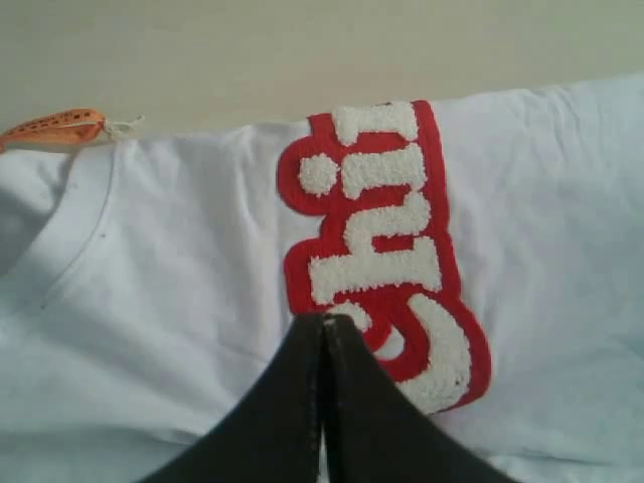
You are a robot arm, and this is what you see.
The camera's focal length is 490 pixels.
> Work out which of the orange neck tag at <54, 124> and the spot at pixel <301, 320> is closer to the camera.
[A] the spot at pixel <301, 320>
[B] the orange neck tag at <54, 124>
[A] the spot at pixel <301, 320>
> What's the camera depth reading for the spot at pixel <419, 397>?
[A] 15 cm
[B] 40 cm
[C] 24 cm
[C] 24 cm
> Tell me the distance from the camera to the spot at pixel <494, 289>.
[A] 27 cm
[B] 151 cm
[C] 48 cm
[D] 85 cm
[A] 27 cm
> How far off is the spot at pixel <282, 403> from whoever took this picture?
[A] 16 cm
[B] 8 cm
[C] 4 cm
[B] 8 cm
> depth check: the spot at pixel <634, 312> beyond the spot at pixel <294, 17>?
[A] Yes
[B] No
[B] No
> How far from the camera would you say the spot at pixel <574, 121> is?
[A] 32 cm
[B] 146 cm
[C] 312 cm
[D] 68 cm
[A] 32 cm
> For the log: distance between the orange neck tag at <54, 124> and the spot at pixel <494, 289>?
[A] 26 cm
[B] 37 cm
[A] 26 cm
